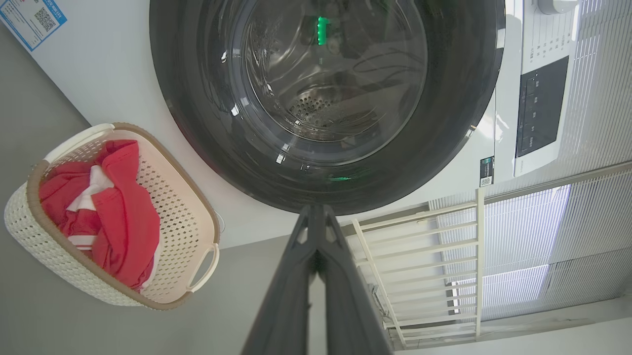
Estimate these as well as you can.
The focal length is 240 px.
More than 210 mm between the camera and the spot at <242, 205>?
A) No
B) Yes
B) Yes
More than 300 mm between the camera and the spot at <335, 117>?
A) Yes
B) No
A) Yes
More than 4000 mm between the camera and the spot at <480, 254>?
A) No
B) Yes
A) No
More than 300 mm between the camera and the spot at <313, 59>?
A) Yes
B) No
A) Yes
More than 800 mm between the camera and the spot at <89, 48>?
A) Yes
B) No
B) No
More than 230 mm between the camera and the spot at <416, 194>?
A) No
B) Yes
B) Yes
